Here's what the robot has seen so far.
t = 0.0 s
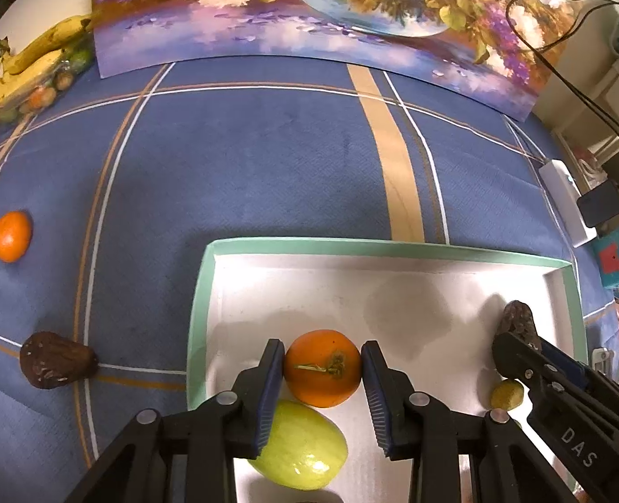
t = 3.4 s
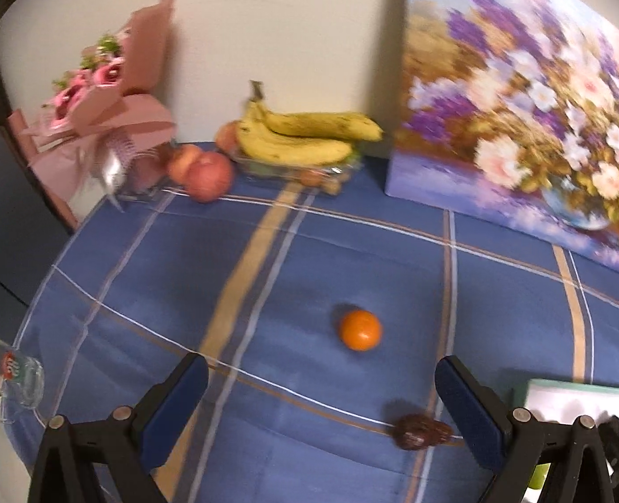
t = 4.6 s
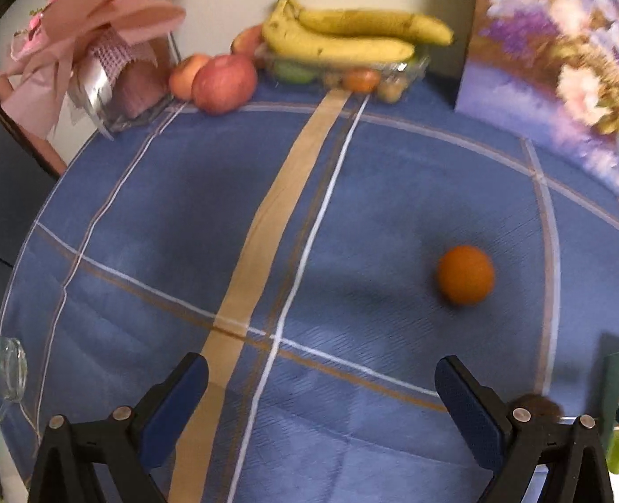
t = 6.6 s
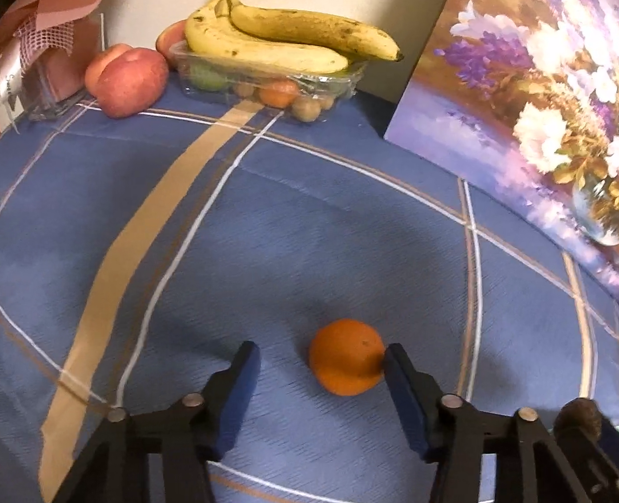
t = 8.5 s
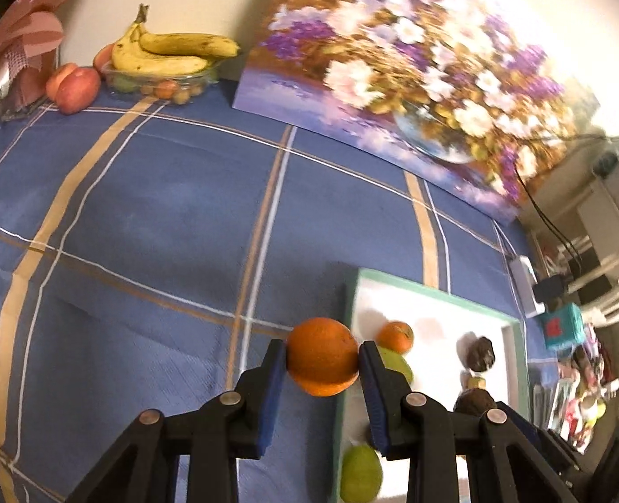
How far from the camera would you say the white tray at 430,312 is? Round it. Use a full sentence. The white tray at 430,312 appears at a camera distance of 29 centimetres.
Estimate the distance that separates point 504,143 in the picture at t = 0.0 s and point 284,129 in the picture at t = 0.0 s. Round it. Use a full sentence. Taking depth into account, point 504,143 in the picture at t = 0.0 s and point 284,129 in the picture at t = 0.0 s are 27 centimetres apart.
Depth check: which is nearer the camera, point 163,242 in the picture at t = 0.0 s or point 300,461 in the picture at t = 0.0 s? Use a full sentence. Point 163,242 in the picture at t = 0.0 s and point 300,461 in the picture at t = 0.0 s differ in depth, and the closer of them is point 300,461 in the picture at t = 0.0 s.
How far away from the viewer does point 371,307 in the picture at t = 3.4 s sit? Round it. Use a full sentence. The distance from the camera to point 371,307 in the picture at t = 3.4 s is 27 centimetres.
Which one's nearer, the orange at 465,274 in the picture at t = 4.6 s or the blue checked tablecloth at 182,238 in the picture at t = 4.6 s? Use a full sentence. Looking at the orange at 465,274 in the picture at t = 4.6 s and the blue checked tablecloth at 182,238 in the picture at t = 4.6 s, what sits nearer the lens is the orange.
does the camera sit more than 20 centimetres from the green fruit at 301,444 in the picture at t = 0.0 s no
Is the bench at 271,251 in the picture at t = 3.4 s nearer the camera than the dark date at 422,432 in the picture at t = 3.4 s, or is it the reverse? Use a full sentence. Of the bench at 271,251 in the picture at t = 3.4 s and the dark date at 422,432 in the picture at t = 3.4 s, the camera is closer to the dark date.
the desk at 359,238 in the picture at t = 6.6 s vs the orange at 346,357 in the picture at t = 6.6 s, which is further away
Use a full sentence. Looking at the desk at 359,238 in the picture at t = 6.6 s and the orange at 346,357 in the picture at t = 6.6 s, the one further back is the desk.
